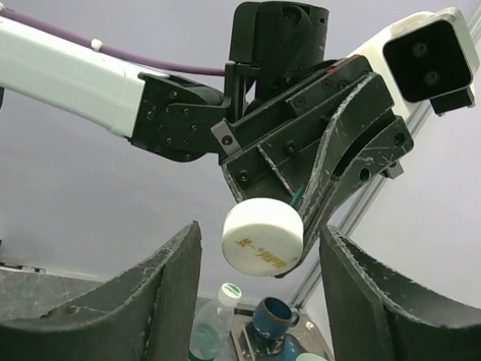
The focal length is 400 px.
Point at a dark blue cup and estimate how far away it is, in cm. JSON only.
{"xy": [275, 317], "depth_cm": 84.4}
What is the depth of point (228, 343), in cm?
80.3
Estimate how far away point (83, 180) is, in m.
0.75
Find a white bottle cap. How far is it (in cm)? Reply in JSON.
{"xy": [263, 227], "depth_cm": 13.4}
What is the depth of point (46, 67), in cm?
31.1
